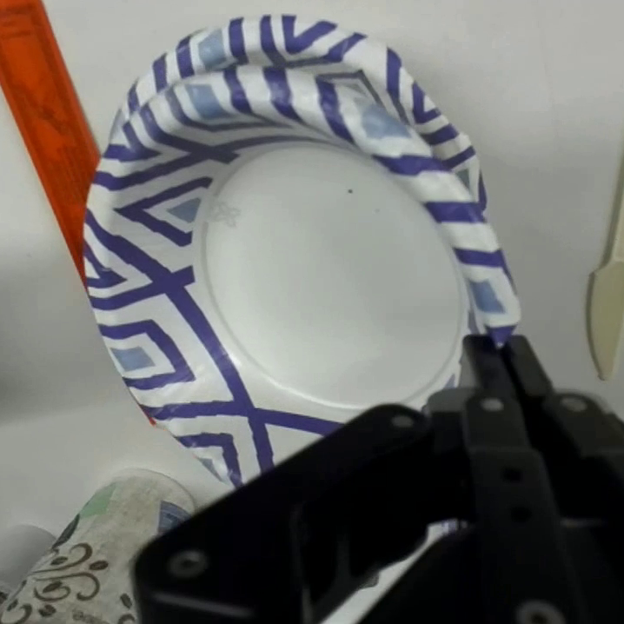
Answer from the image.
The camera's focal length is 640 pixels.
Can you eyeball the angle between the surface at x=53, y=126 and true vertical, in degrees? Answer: 83°
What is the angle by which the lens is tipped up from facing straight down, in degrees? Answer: 32°
